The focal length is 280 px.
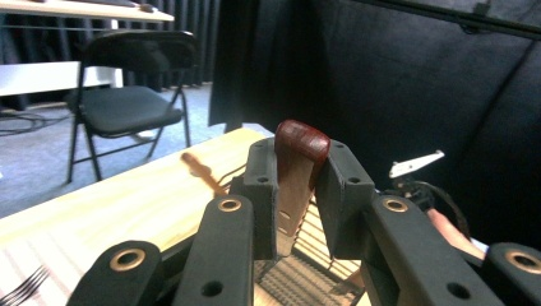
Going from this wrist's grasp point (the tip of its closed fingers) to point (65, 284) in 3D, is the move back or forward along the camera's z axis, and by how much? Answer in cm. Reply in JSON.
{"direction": "forward", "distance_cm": 21.9}

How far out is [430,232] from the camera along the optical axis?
6.1 cm

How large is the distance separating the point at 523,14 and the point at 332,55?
29.19 inches

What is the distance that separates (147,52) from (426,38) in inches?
44.35

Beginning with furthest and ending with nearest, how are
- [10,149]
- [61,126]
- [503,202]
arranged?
[61,126], [10,149], [503,202]

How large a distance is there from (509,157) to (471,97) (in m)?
0.27

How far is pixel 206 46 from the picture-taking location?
2.61 m

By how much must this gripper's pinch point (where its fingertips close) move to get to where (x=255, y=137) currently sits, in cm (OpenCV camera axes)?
(-5.0, -5.2, 65.0)

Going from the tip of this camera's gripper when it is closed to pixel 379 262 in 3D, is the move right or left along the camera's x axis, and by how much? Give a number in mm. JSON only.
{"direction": "right", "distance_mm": 18}

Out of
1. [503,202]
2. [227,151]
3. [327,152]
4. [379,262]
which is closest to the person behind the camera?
[379,262]

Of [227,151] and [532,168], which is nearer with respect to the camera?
[227,151]

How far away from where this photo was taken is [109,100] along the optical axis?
1165 mm

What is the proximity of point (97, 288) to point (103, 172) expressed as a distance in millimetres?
1543

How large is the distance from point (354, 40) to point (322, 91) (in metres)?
0.30

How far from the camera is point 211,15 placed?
2.49m

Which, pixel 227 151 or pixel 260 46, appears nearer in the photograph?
pixel 227 151

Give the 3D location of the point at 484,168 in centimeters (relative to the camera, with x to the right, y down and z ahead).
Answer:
(86.8, 6.3, 111.6)

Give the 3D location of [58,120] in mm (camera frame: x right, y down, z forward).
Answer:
(-1366, -211, 1765)

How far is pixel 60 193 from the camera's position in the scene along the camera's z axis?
124.3 cm

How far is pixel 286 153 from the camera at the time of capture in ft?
0.31

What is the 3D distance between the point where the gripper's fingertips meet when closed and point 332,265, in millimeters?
356

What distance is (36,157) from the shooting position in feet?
4.66

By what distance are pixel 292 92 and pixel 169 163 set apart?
46.59 inches

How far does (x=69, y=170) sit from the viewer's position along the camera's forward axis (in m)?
1.26

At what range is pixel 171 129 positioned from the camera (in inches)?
74.58

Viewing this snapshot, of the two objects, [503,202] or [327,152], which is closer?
[327,152]

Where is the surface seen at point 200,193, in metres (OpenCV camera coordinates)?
(-0.131, 0.075, 0.521)
